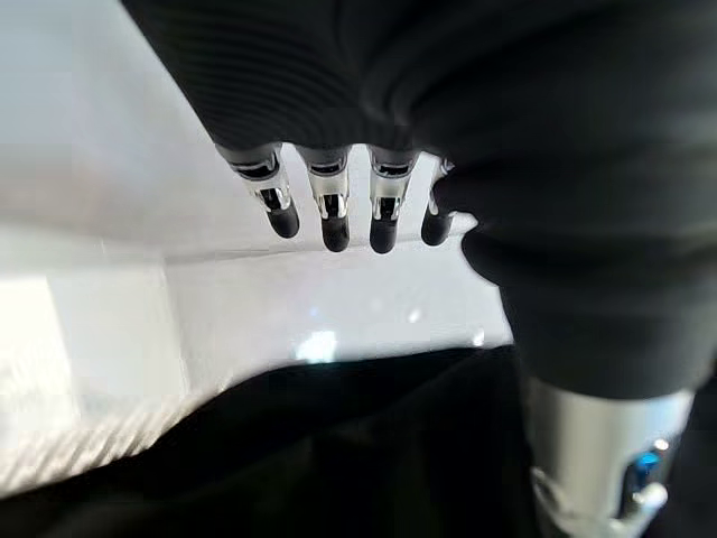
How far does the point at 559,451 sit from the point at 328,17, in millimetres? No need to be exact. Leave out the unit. 101
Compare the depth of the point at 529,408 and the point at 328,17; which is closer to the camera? point at 328,17
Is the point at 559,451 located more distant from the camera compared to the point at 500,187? Yes
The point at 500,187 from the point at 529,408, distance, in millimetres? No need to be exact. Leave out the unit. 55
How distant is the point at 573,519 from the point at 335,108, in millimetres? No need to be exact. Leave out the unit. 113
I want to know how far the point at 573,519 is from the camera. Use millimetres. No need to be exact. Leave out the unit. 82
